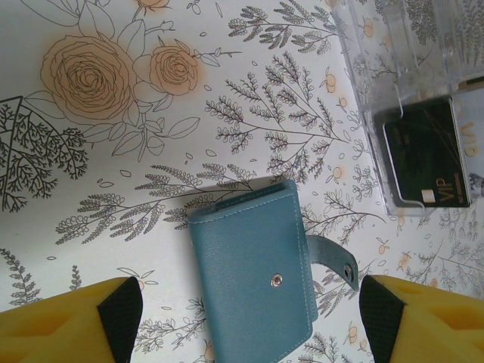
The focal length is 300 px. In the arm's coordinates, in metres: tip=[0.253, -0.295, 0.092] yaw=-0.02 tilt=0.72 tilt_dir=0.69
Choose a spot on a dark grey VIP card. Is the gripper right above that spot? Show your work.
Dark grey VIP card: pixel (427, 162)
Going straight down, the gripper lands at: (170, 247)
Offset right in the image ≈ 0.195 m
Offset up in the image ≈ 0.046 m
Image right, in the arm's axes = (cos(yaw), sin(yaw)) = (cos(-0.02), sin(-0.02)) = (1.000, -0.020)
Image up, in the arm's axes = (-sin(yaw), cos(yaw)) = (0.020, 1.000)
Move = offset right × image right + offset up × image up = 0.195 × (1.000, -0.020) + 0.046 × (0.020, 1.000) = (0.196, 0.042) m
New position = tip + move = (0.253, -0.295) + (0.196, 0.042) = (0.449, -0.253) m
Distance to move = √(0.196² + 0.042²) = 0.200 m
Lined up (within 0.02 m)? 0.200 ≥ 0.02, so no
